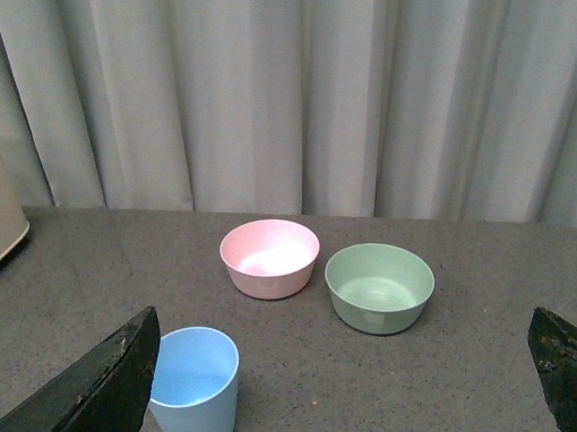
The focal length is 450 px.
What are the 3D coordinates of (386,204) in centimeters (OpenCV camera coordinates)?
(15.8, -1.9, 72.6)

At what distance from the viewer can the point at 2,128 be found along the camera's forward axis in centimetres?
66.2

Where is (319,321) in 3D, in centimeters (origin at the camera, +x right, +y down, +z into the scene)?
(3.5, 11.8, 49.9)

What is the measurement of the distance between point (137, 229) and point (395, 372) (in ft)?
1.399

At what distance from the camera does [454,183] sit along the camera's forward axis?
697 mm

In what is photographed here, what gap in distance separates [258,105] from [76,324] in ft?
1.151

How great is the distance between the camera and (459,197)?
719 millimetres

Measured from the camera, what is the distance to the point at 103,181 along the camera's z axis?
0.719 m

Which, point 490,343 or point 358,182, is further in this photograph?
point 358,182

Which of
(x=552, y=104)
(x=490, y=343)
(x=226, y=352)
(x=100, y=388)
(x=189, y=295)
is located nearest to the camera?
(x=100, y=388)

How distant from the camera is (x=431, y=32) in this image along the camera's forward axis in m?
0.586

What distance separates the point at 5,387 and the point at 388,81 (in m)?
0.575

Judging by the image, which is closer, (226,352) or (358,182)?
(226,352)

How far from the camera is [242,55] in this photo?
583mm

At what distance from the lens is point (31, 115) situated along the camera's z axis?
24.73 inches

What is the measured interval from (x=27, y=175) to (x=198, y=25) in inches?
14.41

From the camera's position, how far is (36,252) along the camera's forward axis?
0.625 meters

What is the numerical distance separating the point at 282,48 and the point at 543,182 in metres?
0.434

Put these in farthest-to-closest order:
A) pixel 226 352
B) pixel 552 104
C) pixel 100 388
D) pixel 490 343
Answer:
pixel 552 104, pixel 490 343, pixel 226 352, pixel 100 388

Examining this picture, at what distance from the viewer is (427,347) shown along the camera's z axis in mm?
464

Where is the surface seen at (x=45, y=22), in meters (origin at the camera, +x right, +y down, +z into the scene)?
(-0.305, -0.244, 0.568)

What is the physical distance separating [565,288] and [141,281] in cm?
52.4

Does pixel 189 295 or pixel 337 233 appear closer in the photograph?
pixel 189 295
